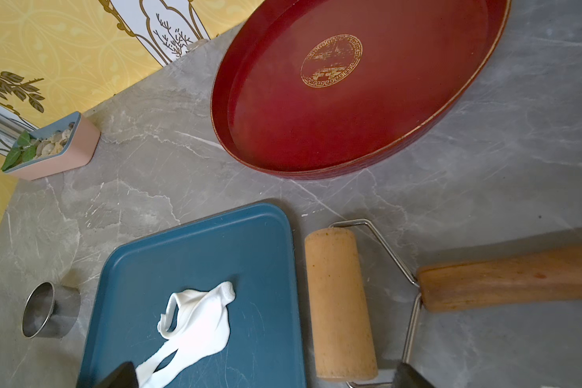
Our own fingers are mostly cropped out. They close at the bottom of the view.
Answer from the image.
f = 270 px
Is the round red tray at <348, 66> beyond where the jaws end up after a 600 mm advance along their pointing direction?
No
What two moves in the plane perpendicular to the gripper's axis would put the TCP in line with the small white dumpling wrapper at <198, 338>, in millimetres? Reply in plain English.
Shift 60 mm left and 114 mm down.
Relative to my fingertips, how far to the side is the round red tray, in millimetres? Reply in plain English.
Should be 94 mm right.
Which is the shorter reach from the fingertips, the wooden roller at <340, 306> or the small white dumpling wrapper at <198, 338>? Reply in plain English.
That's the wooden roller.
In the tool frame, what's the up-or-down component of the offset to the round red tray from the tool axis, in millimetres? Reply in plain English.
102 mm up relative to the gripper axis.
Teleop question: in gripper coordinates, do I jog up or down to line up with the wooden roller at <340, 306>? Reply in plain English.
The gripper should go down.
